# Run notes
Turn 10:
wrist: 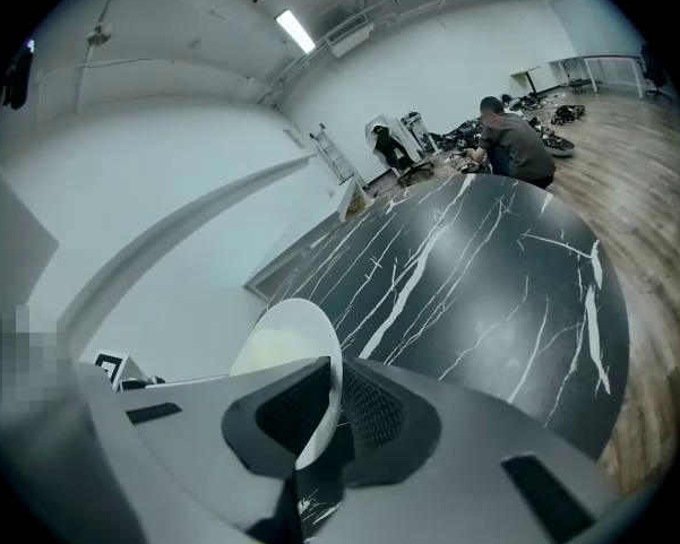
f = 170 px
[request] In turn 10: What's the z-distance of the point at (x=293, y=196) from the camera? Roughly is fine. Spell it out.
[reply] two hundred thirty centimetres
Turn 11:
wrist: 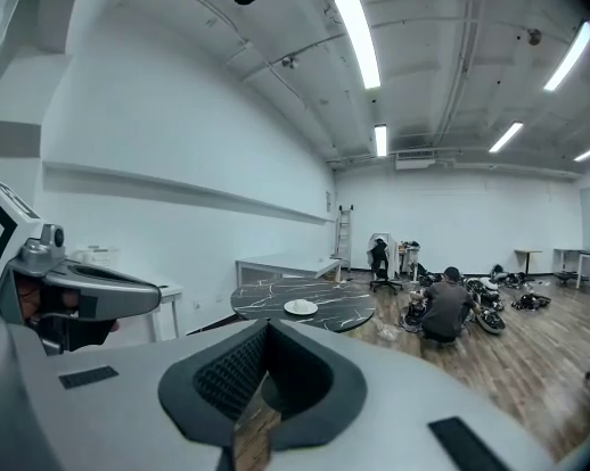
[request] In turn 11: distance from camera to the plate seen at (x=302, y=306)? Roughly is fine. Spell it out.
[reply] seventy-seven centimetres
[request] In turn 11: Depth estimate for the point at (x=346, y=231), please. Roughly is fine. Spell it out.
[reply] four hundred ninety-two centimetres
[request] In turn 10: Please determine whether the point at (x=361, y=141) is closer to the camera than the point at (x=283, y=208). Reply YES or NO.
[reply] NO
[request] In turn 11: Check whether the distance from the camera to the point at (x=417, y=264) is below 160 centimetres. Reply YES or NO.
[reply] NO
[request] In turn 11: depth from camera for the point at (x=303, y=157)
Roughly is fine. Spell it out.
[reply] three hundred nineteen centimetres
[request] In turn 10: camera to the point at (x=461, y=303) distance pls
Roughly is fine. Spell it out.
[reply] sixteen centimetres
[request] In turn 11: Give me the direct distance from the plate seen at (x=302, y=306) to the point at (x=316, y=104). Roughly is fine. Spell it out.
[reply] three hundred fourteen centimetres
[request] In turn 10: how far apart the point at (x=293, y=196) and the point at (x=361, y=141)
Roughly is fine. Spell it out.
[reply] two hundred thirty-seven centimetres
